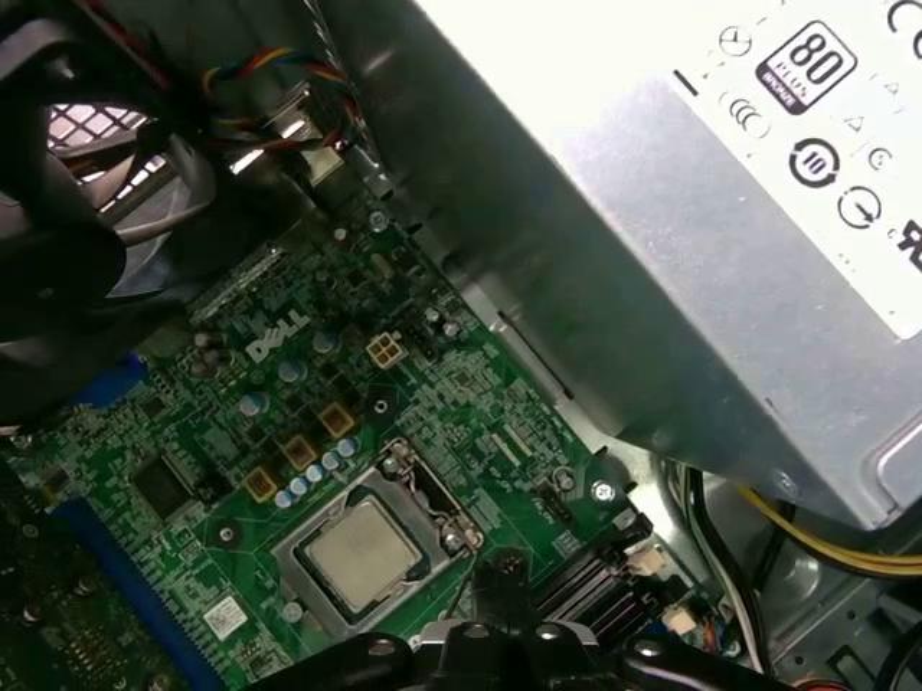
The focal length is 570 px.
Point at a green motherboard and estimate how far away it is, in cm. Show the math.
Position in the image: (327, 438)
Edges: (169, 608), (493, 336)
Span in pixels = sqrt((493 - 169)^2 + (608 - 336)^2) = 423 px
Physical span ≈ 15.9 cm
Depth = focal length * physical span / span in pixels = 570 * 15.9 / 423 = 21.4 cm
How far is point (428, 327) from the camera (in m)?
0.22
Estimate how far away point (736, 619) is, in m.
0.20
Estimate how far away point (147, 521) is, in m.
0.21
